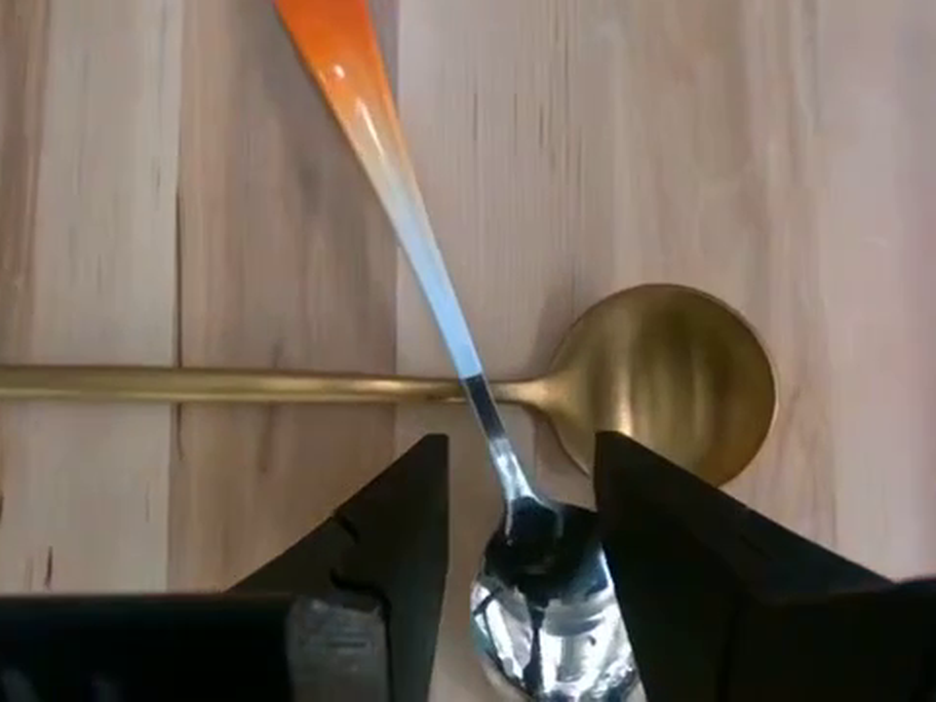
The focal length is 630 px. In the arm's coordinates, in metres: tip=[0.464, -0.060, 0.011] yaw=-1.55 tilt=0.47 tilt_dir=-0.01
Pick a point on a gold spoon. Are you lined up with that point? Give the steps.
Gold spoon: at (660, 381)
Where the gripper would land: (522, 455)
Error right in the image ≈ 0.025 m
Error up in the image ≈ 0.013 m
Image right, in the arm's axes = (cos(yaw), sin(yaw)) = (cos(-1.55), sin(-1.55)) = (0.021, -1.000)
Image up, in the arm's axes = (-sin(yaw), cos(yaw)) = (1.000, 0.021)
Move = error right × image right + error up × image up = 0.025 × (0.021, -1.000) + 0.013 × (1.000, 0.021) = (0.014, -0.025) m
New position = tip + move = (0.464, -0.060) + (0.014, -0.025) = (0.478, -0.085) m
Length of the move = √(0.014² + (-0.025)²) = 0.029 m
Lined up (within 0.02 m)? 0.029 ≥ 0.02, so no
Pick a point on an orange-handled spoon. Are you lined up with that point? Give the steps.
Orange-handled spoon: at (414, 246)
Where the gripper would land: (522, 455)
Error right in the image ≈ -0.020 m
Error up in the image ≈ 0.040 m
Image right, in the arm's axes = (cos(yaw), sin(yaw)) = (cos(-1.55), sin(-1.55)) = (0.021, -1.000)
Image up, in the arm's axes = (-sin(yaw), cos(yaw)) = (1.000, 0.021)
Move = error right × image right + error up × image up = -0.020 × (0.021, -1.000) + 0.040 × (1.000, 0.021) = (0.040, 0.021) m
New position = tip + move = (0.464, -0.060) + (0.040, 0.021) = (0.504, -0.039) m
Length of the move = √(0.040² + 0.021²) = 0.045 m
Lined up (within 0.02 m)? 0.045 ≥ 0.02, so no
